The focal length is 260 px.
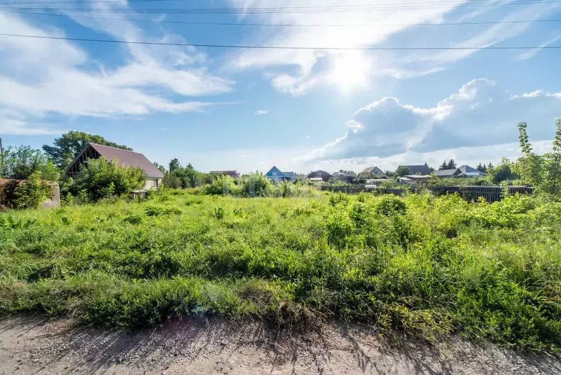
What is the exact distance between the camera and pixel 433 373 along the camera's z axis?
2.06 meters

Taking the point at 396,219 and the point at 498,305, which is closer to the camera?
the point at 498,305

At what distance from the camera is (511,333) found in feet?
7.95

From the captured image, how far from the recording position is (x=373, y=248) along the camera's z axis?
13.5 ft

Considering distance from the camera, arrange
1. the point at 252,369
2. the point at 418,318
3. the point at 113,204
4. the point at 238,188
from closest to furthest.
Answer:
the point at 252,369 → the point at 418,318 → the point at 113,204 → the point at 238,188

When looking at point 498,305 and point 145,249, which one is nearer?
point 498,305

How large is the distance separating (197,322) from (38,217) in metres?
7.96

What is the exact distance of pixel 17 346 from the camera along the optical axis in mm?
2332

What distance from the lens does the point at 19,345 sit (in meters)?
2.34

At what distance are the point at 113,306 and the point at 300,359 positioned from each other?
2.02 m

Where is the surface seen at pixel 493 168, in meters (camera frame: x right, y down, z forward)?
(11.47, -1.01, 14.52)

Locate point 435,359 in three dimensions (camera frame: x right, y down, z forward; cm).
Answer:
(128, 143, 220)

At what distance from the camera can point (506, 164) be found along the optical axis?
25.0 feet

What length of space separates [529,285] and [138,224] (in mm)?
7329

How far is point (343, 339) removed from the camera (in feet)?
7.99

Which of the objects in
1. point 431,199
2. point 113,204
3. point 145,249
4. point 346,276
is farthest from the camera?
point 113,204

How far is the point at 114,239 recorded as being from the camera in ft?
15.3

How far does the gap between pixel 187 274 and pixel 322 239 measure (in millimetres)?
2237

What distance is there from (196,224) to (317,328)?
4.11 metres

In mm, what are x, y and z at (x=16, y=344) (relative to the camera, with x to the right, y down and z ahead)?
(-2460, 1469, 2349)

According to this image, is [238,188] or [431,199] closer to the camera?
[431,199]

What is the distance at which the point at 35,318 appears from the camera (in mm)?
2736

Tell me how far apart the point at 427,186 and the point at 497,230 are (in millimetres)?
10031
